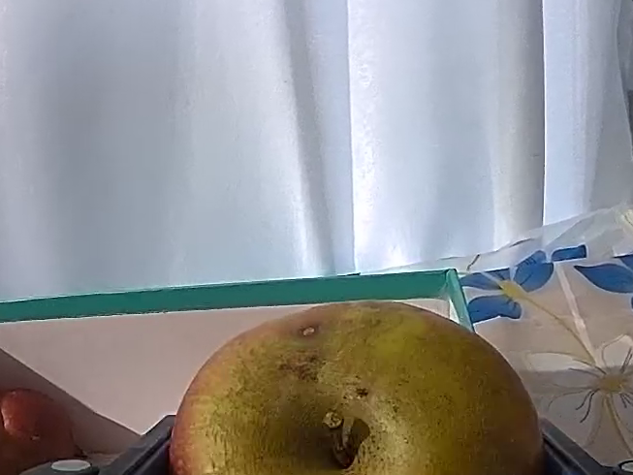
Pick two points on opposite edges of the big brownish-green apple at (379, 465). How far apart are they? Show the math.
Physical size: about 5.8 cm
Edge pixels: (171, 465), (542, 465)
Apparent size = 542 - 171 = 371 px
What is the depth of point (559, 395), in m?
0.41
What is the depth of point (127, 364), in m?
0.37
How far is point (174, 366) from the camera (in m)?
0.37
